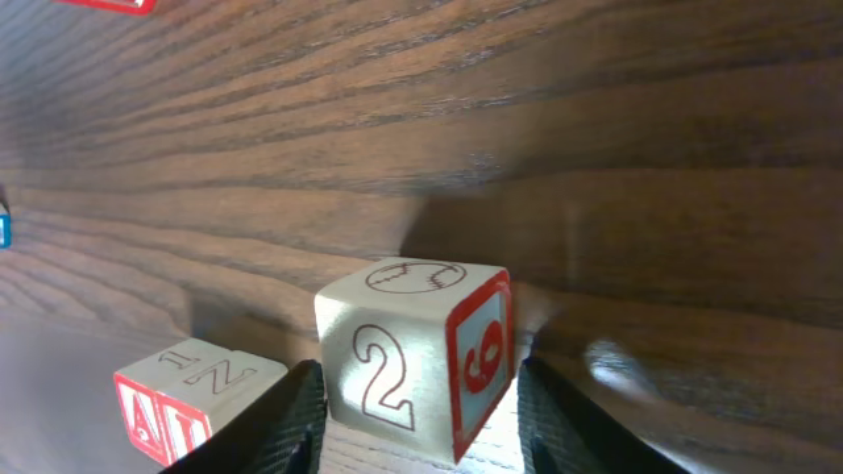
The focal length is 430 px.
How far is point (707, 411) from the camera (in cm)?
7.8
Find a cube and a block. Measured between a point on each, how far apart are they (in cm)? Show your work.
Cube: at (194, 383), depth ≈ 13.7 cm
Block: at (414, 316), depth ≈ 7.4 cm
Gap in the image plane ≈ 7.9 cm
Depth gap = 13.7 - 7.4 = 6.3 cm
Straight-line distance = √(gap in the image plane² + depth gap²) = √(7.9² + 6.3²) = 10.1 cm
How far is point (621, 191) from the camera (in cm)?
7.8
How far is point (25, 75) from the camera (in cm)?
20.6
